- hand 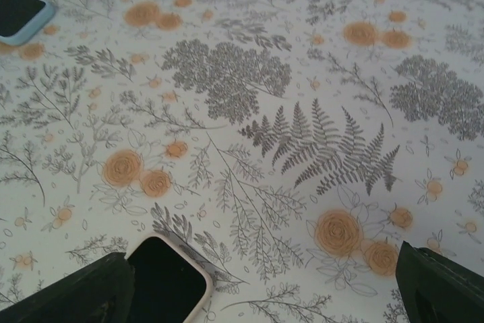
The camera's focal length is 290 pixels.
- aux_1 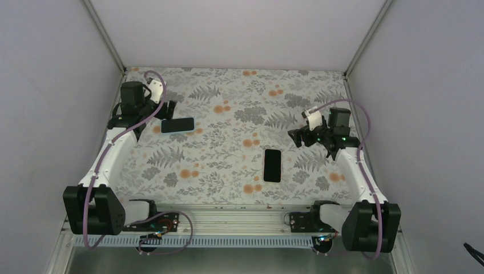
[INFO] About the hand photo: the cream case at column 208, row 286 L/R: left
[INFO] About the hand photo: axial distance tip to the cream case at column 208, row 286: 89 mm
